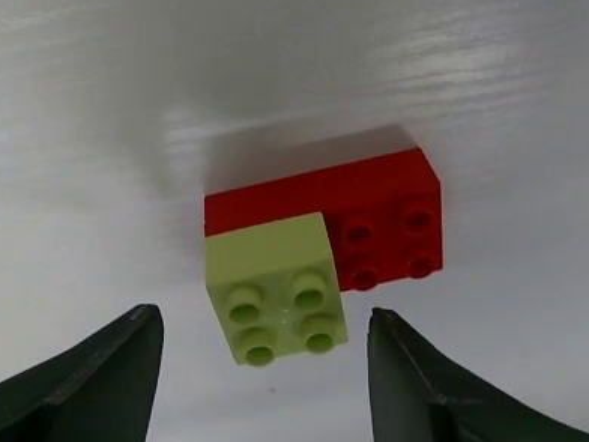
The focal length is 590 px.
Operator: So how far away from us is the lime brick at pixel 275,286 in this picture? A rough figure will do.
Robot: 0.14 m.
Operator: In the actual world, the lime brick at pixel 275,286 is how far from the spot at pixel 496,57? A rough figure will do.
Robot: 0.08 m.
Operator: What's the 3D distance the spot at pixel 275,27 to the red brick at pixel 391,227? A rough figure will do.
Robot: 0.06 m.
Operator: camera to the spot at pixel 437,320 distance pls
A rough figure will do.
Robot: 0.21 m.
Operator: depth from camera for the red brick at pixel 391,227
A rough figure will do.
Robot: 0.16 m.
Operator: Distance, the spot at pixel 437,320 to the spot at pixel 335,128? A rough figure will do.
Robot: 0.09 m.
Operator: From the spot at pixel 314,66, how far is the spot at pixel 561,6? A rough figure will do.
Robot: 0.06 m.
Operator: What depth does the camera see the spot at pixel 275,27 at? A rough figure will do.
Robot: 0.14 m.
